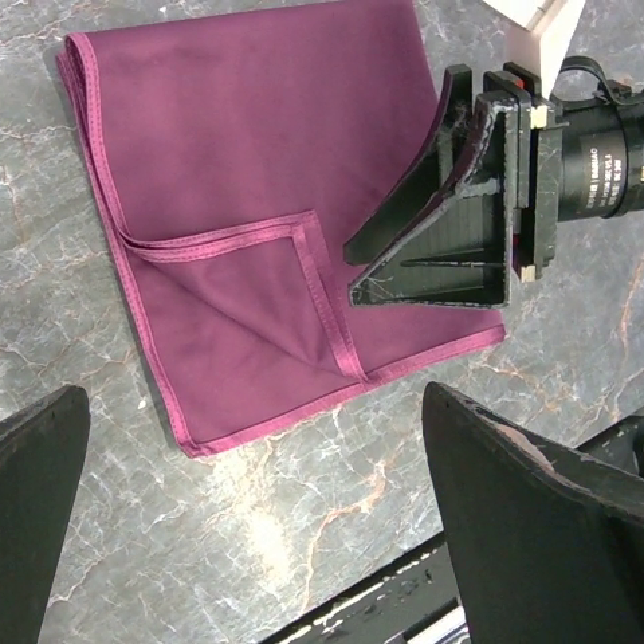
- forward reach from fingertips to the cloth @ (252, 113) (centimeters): 24.3
